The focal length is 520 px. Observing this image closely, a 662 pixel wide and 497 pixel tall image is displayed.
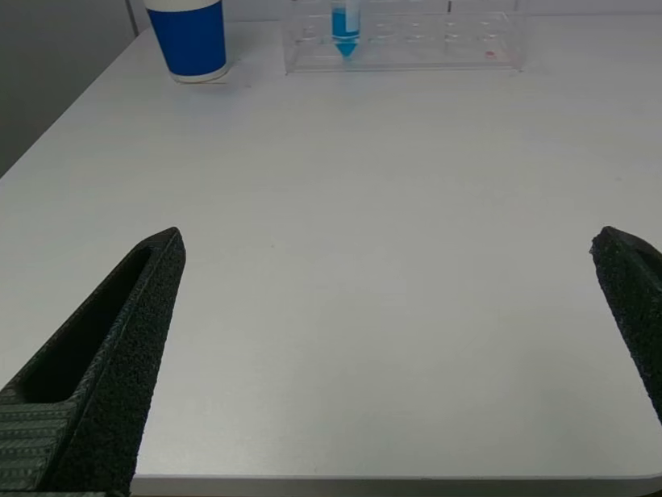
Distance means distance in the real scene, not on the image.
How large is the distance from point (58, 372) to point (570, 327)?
24.4 centimetres

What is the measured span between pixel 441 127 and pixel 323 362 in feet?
0.83

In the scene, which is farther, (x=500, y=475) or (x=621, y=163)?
(x=621, y=163)

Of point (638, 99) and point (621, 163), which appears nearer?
point (621, 163)

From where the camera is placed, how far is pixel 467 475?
20.7 centimetres

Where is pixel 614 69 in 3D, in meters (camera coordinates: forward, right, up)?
(0.506, 0.282, 0.177)

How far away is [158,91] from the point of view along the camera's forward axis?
0.52m

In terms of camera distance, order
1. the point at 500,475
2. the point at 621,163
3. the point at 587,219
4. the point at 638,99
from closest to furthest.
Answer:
the point at 500,475
the point at 587,219
the point at 621,163
the point at 638,99

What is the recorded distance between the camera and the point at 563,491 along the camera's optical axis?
0.21 meters

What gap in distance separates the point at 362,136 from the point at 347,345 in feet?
0.70

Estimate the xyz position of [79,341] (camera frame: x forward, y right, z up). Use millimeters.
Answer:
(87, -41, -15)

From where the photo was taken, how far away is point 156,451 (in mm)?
225

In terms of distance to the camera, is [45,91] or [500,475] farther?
[45,91]

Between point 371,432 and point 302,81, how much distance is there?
0.39 metres

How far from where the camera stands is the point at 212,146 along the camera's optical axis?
16.74 inches

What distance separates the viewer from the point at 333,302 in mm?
285

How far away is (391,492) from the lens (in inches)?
8.38

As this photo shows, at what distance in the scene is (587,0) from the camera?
2.088 feet

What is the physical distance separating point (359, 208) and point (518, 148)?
0.477 feet

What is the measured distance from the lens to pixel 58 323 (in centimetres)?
28.5

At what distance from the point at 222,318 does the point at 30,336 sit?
4.06 inches

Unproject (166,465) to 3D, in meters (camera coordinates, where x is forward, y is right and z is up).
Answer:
(0.220, -0.069, -0.092)

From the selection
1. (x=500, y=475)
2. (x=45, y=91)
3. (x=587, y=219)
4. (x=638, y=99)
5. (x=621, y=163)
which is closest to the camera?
(x=500, y=475)
